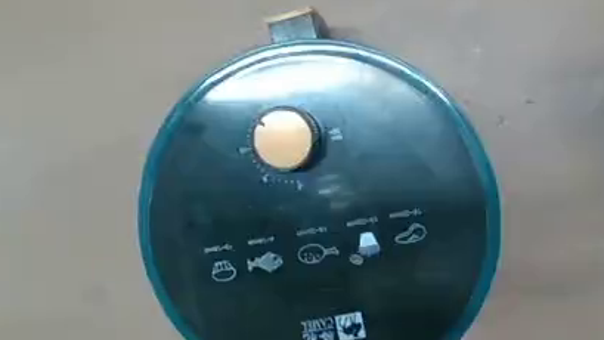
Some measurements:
### I'm about to grab the knob. How wide is it, in inches?
It measures about 1.3 inches.

### What's the depth to the knob, in inches?
Estimated at 11.7 inches.

